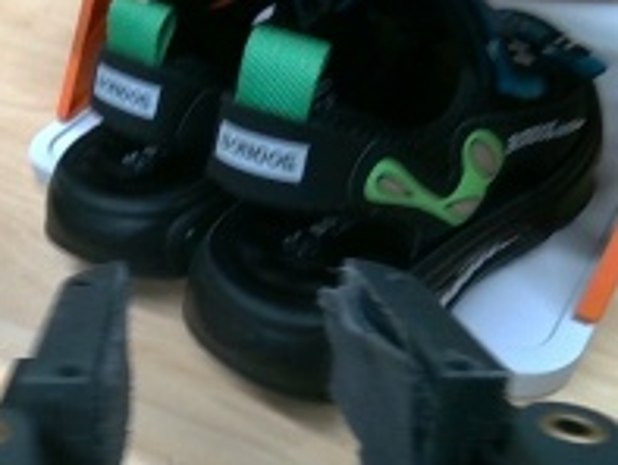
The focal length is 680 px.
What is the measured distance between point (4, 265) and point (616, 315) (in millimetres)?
227

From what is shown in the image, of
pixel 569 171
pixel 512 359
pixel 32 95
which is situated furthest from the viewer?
pixel 32 95

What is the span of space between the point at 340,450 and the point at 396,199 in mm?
79

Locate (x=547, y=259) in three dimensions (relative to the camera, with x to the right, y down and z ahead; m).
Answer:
(0.080, 0.010, 0.254)

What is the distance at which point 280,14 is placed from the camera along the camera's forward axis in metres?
0.222

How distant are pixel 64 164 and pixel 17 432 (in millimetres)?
192

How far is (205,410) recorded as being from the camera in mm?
218

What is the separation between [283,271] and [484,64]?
8.1cm

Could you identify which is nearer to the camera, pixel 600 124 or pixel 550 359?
pixel 550 359

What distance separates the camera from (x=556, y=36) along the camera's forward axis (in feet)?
0.805

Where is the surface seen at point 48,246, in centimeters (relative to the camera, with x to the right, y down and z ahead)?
(-10.9, 0.6, 27.2)

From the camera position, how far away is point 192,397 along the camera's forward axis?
221 mm

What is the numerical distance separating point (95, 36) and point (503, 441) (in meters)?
0.290

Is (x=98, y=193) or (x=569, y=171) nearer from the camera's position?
(x=98, y=193)

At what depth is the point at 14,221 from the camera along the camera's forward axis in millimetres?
282

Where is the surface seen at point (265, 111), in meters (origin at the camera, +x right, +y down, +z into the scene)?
(-0.012, -0.030, 0.172)

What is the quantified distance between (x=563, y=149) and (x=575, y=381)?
0.074 metres

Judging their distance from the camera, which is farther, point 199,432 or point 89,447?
point 199,432

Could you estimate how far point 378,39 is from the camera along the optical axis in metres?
0.223

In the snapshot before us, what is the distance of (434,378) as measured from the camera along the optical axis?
0.075 m

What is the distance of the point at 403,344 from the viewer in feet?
0.273

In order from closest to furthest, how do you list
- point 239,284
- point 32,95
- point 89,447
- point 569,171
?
1. point 89,447
2. point 239,284
3. point 569,171
4. point 32,95

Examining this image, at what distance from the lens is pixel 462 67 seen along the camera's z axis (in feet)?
0.684
